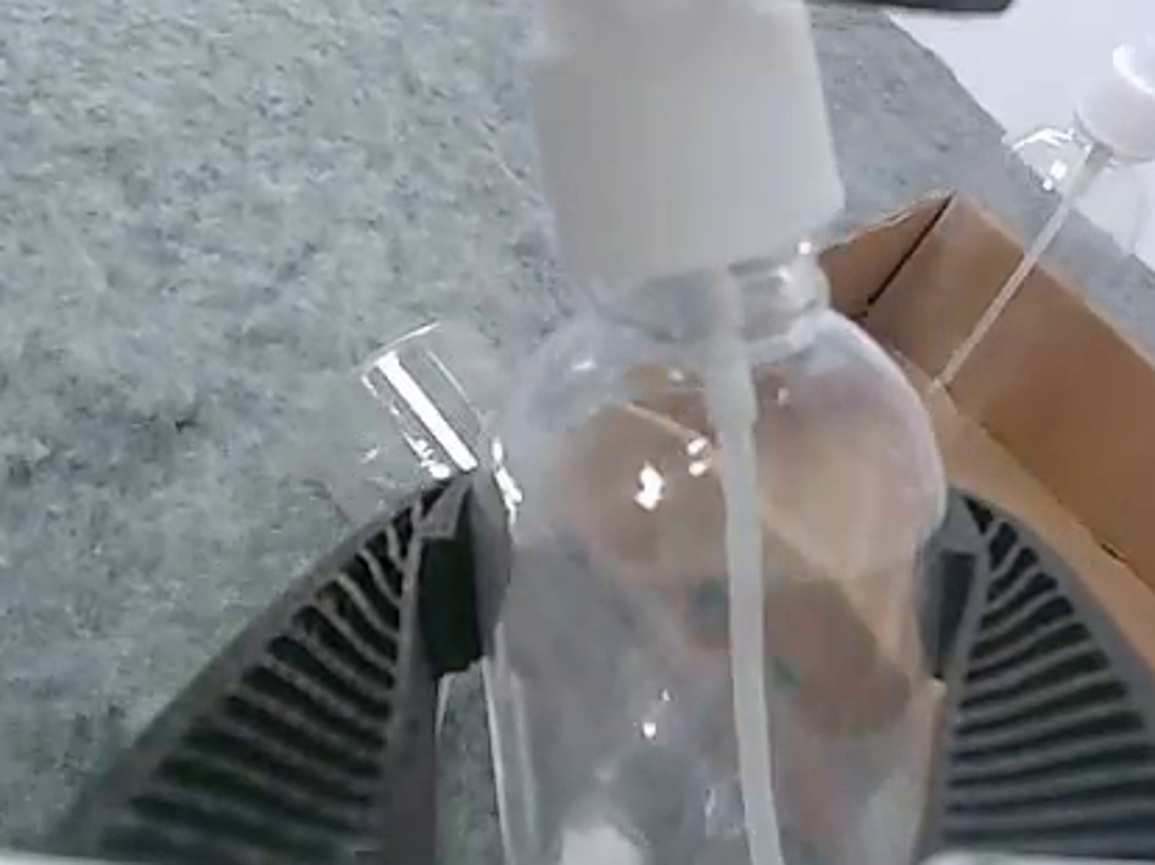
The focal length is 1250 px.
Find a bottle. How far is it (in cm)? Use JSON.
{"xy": [712, 489], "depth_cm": 10.5}
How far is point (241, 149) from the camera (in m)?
0.320
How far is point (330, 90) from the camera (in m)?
0.353
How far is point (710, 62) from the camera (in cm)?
8.6
